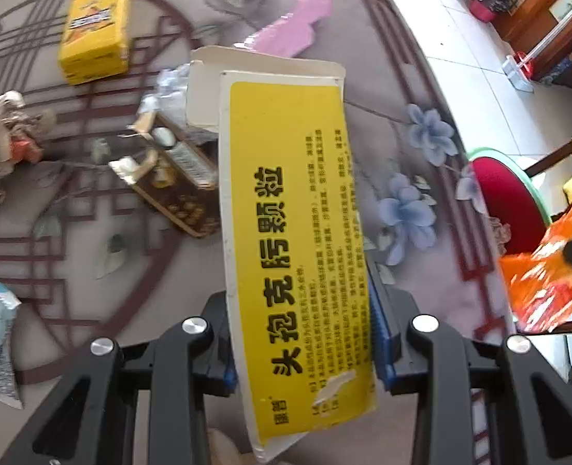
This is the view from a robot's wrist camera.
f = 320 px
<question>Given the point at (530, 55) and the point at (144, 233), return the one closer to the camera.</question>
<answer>the point at (144, 233)</answer>
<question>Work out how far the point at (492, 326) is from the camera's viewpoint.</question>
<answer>about 23.2 cm</answer>
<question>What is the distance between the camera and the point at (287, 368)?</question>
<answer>about 8.5 cm</answer>
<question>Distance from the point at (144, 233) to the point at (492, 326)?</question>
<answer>about 29.2 cm</answer>
